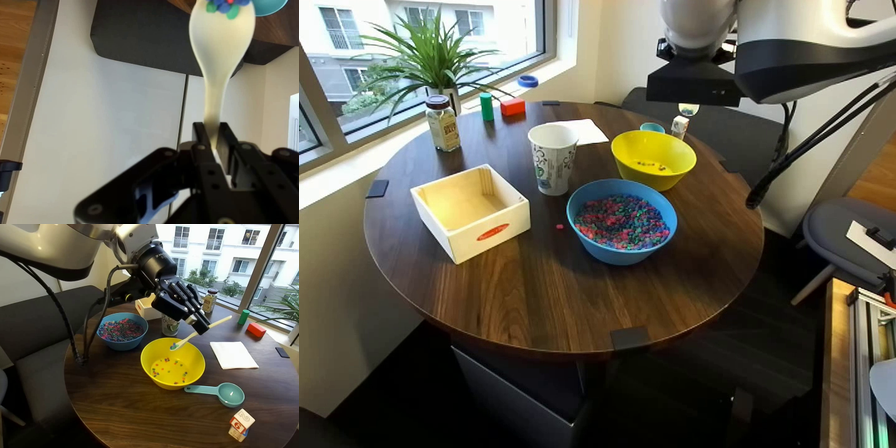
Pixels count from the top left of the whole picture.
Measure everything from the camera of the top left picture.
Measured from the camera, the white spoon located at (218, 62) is 0.15 meters away.
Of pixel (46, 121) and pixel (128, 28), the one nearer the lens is pixel (128, 28).
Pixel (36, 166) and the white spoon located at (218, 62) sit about 1.63 meters from each other.
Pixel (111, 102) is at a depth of 1.59 meters.
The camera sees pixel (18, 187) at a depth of 1.52 meters.
